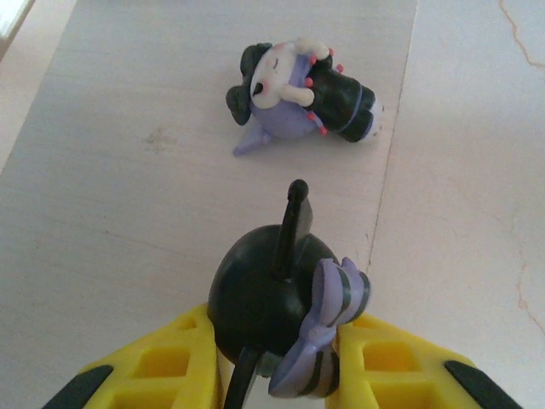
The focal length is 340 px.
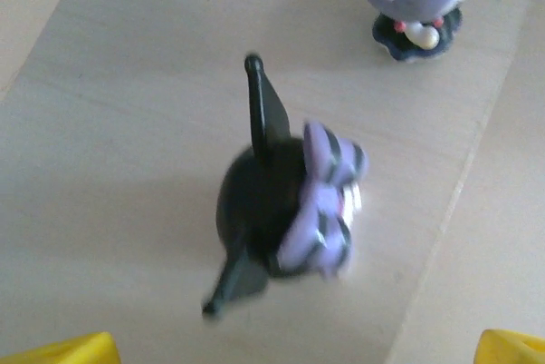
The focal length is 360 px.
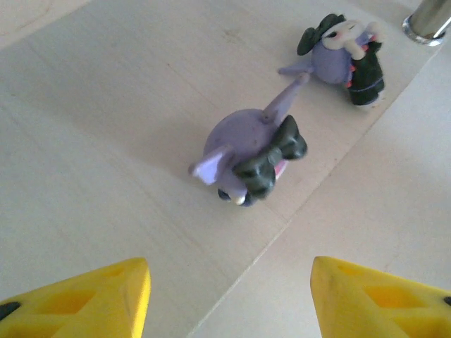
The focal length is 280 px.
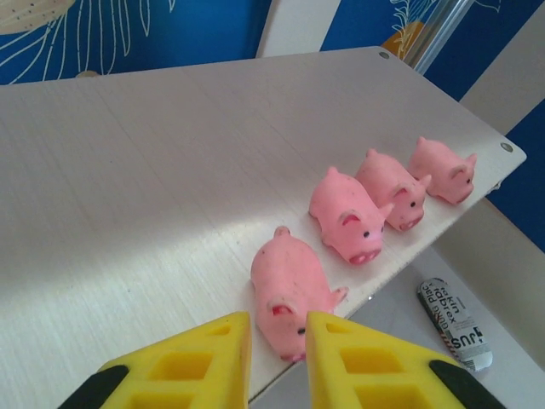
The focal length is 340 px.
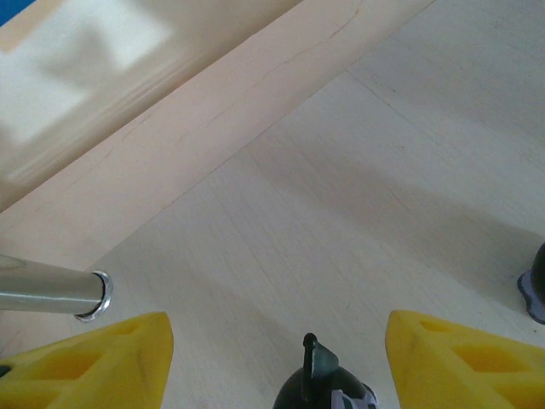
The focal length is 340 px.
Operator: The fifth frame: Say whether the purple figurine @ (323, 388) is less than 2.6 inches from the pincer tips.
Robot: Yep.
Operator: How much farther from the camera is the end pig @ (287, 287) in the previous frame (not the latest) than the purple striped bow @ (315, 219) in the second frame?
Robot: 2.1 inches.
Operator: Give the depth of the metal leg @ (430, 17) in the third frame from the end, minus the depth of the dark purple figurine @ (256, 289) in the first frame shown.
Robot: 4.4 inches.
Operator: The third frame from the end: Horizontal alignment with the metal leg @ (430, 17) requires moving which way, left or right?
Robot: Right.
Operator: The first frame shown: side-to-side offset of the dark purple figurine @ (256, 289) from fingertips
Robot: Left 0.2 inches.
